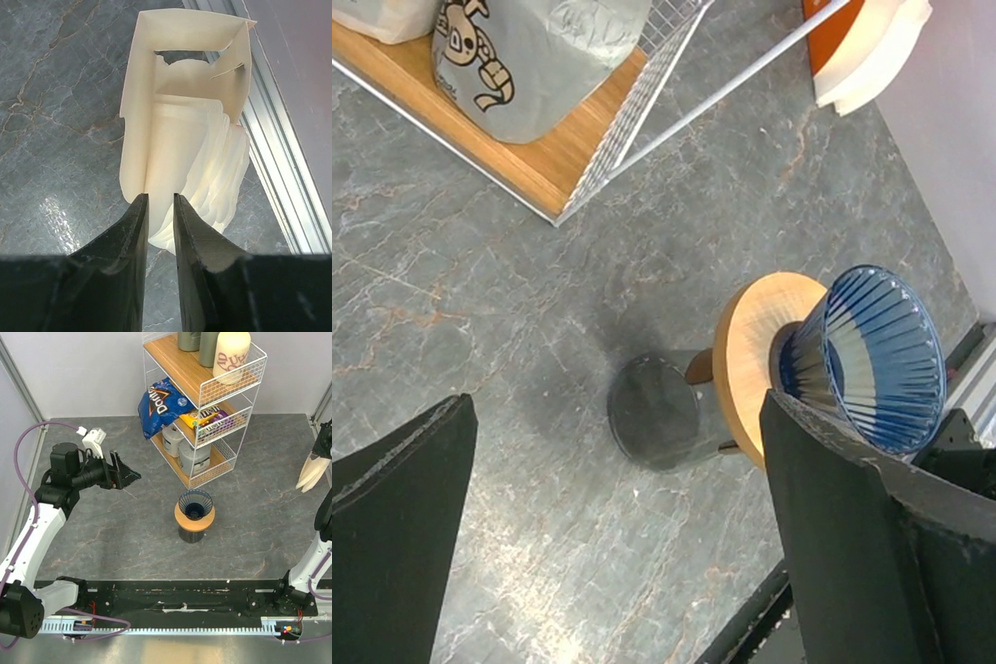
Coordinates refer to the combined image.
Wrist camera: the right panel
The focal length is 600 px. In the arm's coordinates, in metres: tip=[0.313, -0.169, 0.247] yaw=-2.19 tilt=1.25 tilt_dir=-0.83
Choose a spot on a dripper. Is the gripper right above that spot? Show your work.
Dripper: pixel (866, 357)
Spot straight below the gripper: (408, 474)
Error right in the image ≈ 0.212 m
Error up in the image ≈ 0.060 m
Image right, in the arm's axes = (cos(yaw), sin(yaw)) = (cos(-2.19), sin(-2.19)) = (-0.580, -0.814)
Image up, in the arm's axes = (-sin(yaw), cos(yaw)) = (0.814, -0.580)
Move = error right * image right + error up * image up = 0.212 * (-0.580, -0.814) + 0.060 * (0.814, -0.580) = (-0.074, -0.207) m
Target = tip + move = (0.313, -0.169) + (-0.074, -0.207) = (0.239, -0.376) m
Length of the move = sqrt((-0.074)^2 + (-0.207)^2) = 0.220 m
Lined up (within 0.02 m)? 0.220 >= 0.02, so no
